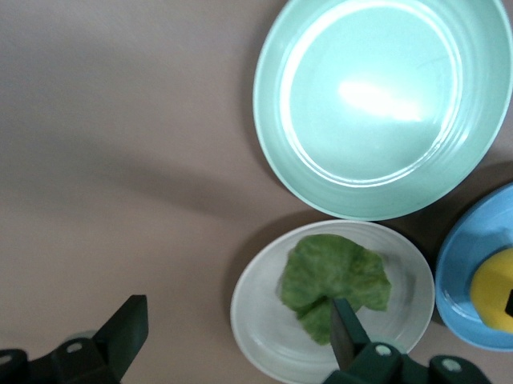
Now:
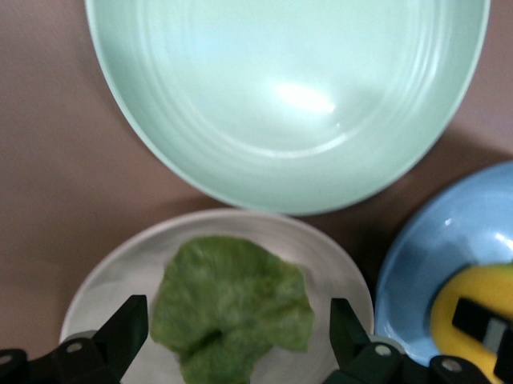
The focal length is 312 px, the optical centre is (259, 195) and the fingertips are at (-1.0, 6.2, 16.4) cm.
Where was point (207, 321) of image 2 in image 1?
[319, 290]
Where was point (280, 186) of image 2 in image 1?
[365, 203]
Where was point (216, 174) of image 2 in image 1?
[325, 198]
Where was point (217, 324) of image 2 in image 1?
[326, 292]
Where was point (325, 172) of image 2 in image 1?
[396, 191]
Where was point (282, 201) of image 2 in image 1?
[367, 212]
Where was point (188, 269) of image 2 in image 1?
[305, 257]
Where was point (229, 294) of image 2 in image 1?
[333, 272]
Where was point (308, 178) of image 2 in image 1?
[384, 196]
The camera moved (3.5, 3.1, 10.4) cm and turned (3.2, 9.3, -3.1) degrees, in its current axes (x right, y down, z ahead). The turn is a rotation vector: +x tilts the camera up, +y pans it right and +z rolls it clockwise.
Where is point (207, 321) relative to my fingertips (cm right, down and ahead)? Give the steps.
Same point in image 1: (319, 290)
Lens distortion: small
With the camera's turn undone = (319, 290) rotated by (-3.2, -9.3, 3.1) degrees = (263, 309)
Disparity in x = 263 − 207 = 56 px
Pixels from centre = 263 − 259 = 4 px
Depth = (focal length × move right − pixels from centre × move ahead) / disparity = (312 × 3.5 − 4 × 10.4) / 56 = (1092 − 41.6) / 56 = 1050.4 / 56 = 18.8 cm
Right of the camera = (x − centre x) × depth / focal length = (207 − 259) × 18.8 / 312 = -3.1 cm
Down from the camera = (y − centre y) × depth / focal length = (321 − 195) × 18.8 / 312 = 7.6 cm
Offset = (right, down, depth) − fingertips = (-3.1, 7.6, 18.8) − (-1.0, 6.2, 16.4) = (-2.1, 1.4, 2.4) cm
Between the fingers? no
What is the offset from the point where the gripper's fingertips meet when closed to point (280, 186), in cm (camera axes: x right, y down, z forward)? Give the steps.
Same point in image 1: (365, 203)
Lens distortion: small
With the camera's turn undone = (365, 203) rotated by (-3.2, -9.3, 3.1) degrees = (310, 224)
Disparity in y = 224 − 186 = 38 px
Pixels from centre = 224 − 195 = 29 px
Depth = (focal length × move down − pixels from centre × move ahead) / disparity = (312 × 3.1 − 29 × 10.4) / 38 = (967.2 − 301.6) / 38 = 665.6 / 38 = 17.5 cm
Right of the camera = (x − centre x) × depth / focal length = (280 − 259) × 17.5 / 312 = 1.2 cm
Down from the camera = (y − centre y) × depth / focal length = (186 − 195) × 17.5 / 312 = -0.5 cm
Offset = (right, down, depth) − fingertips = (1.2, -0.5, 17.5) − (-1.0, 6.2, 16.4) = (2.2, -6.7, 1.1) cm
Between the fingers? no
